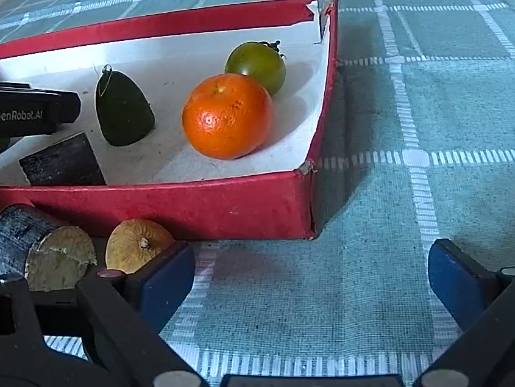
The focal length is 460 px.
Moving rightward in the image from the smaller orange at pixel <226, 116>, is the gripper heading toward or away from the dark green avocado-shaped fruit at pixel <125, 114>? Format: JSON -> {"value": "away from"}
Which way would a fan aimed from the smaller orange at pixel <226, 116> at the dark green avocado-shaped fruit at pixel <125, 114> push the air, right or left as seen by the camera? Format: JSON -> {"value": "left"}
